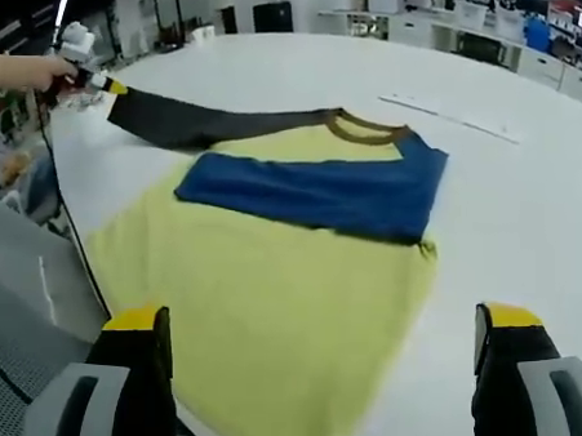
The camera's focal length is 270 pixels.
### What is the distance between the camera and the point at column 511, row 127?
The camera is separated from the point at column 511, row 127 by 37.8 centimeters.

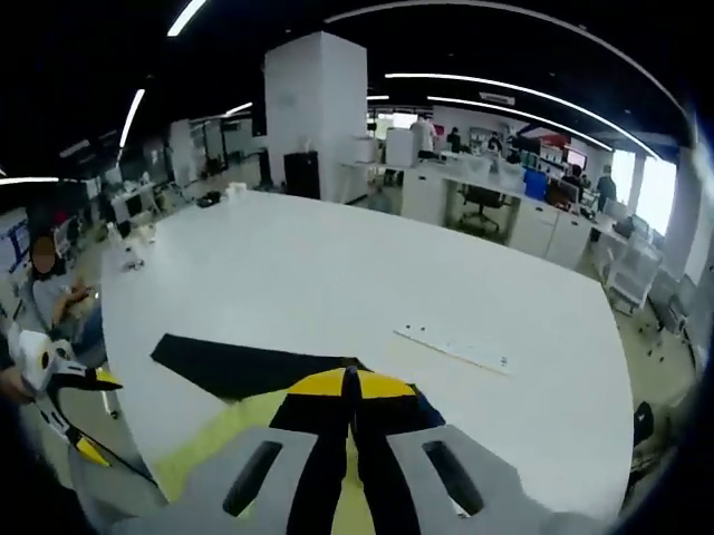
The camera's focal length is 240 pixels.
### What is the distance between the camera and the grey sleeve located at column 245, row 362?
The camera is separated from the grey sleeve located at column 245, row 362 by 40.8 centimeters.

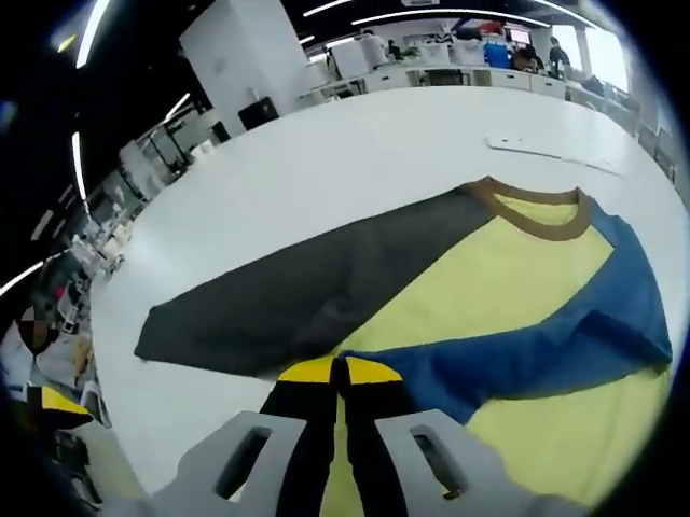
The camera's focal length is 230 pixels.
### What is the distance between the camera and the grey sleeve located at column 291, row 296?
The camera is separated from the grey sleeve located at column 291, row 296 by 18.5 centimeters.

